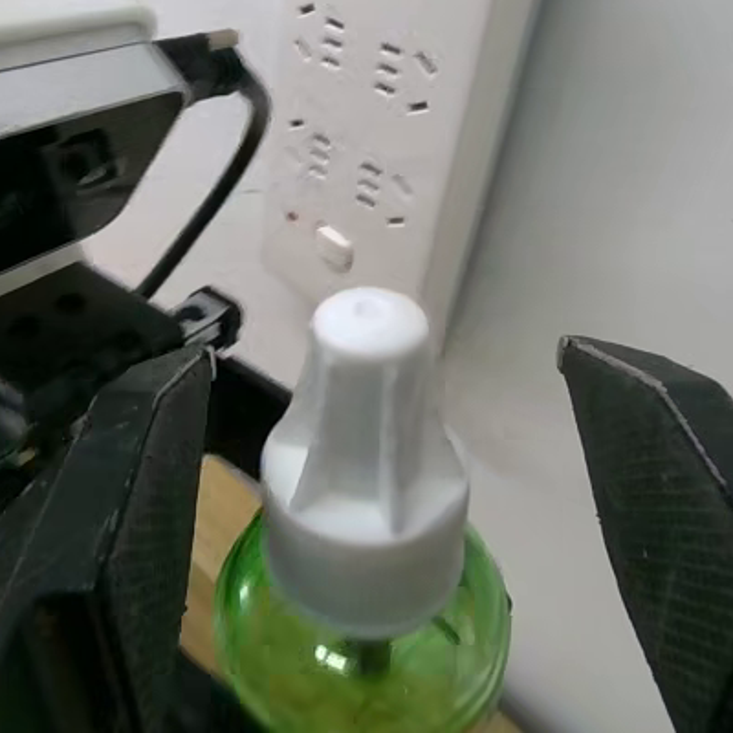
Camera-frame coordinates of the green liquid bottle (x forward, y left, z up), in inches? (3.6, -0.2, -1.6)
